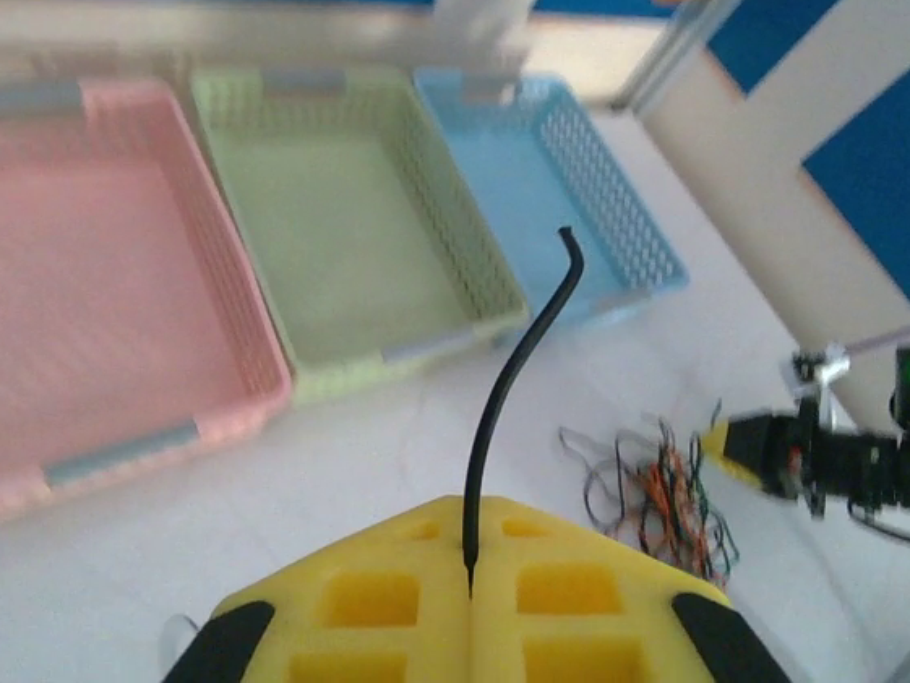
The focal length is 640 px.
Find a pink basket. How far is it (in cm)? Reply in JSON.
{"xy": [111, 346], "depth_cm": 46.5}
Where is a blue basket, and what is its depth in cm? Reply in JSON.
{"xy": [539, 171], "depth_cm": 76.9}
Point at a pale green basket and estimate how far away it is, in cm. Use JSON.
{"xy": [385, 276], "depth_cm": 59.8}
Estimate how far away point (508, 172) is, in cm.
74.5
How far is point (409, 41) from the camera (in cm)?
66.2
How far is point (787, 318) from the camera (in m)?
0.829
